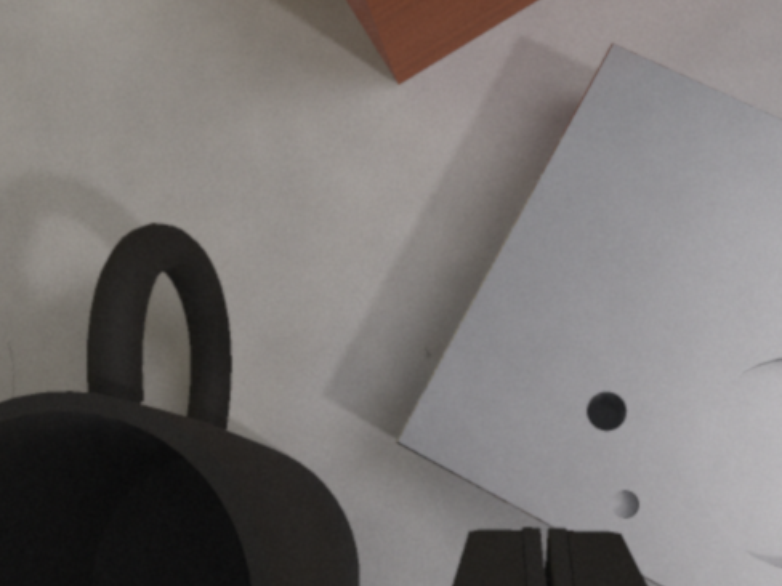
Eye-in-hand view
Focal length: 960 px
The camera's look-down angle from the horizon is 74 degrees.
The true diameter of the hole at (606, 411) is 1cm.
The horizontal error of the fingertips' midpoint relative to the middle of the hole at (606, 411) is 3cm.
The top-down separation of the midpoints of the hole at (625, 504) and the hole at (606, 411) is 2cm.
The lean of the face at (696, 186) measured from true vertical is 90 degrees.
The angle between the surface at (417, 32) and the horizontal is 90 degrees.
